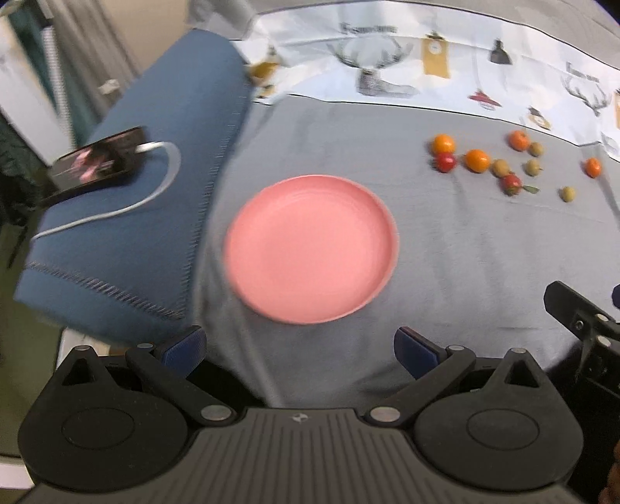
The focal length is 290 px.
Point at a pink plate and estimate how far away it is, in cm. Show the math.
Pixel: (310, 248)
Edge pixels: (224, 249), (398, 249)
Size in pixels = 398 − 224 = 174 px
Actual size ≈ 20.4 cm
Distance = focal length × actual size ÷ size in pixels = 290 × 20.4 ÷ 174 = 34.0 cm
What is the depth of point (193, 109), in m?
0.35
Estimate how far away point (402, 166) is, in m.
0.40
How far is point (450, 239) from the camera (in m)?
0.34
